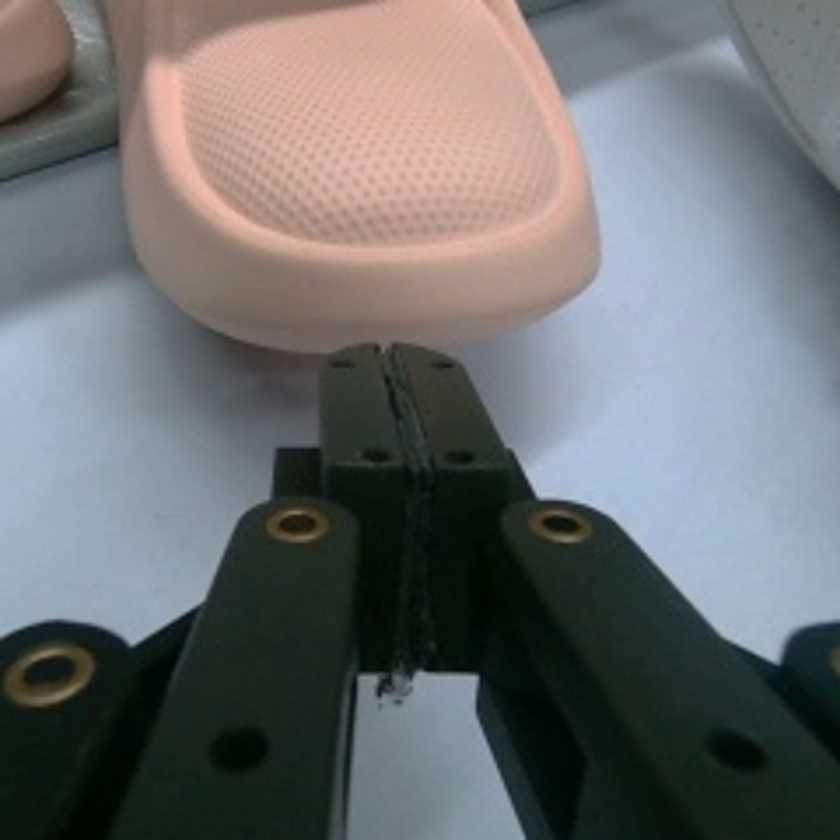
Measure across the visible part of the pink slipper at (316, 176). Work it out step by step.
True span: about 8.2 cm
Endpoints: (124, 176), (586, 176)
Span in pixels = 586 - 124 = 462 px
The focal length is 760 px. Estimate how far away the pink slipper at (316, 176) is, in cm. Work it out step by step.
Depth = focal length * true span / span in pixels = 760 * 8.2 / 462 = 13.5 cm
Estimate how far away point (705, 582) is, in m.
0.147
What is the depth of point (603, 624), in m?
0.062
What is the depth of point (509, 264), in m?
0.128
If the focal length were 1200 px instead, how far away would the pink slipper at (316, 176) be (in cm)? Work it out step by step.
Depth = focal length * true span / span in pixels = 1200 * 8.2 / 462 = 21.3 cm
